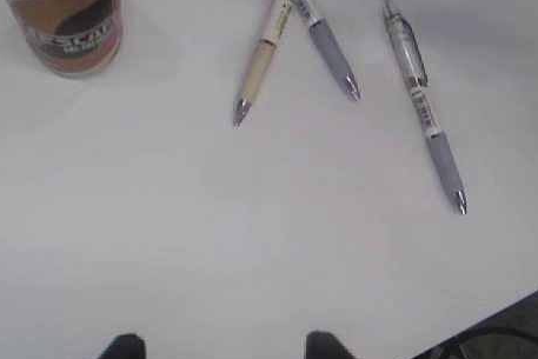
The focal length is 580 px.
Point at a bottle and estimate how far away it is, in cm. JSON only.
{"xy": [64, 1], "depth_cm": 27.3}
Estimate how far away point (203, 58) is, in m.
0.37
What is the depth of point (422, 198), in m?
0.39
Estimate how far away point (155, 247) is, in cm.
36.2
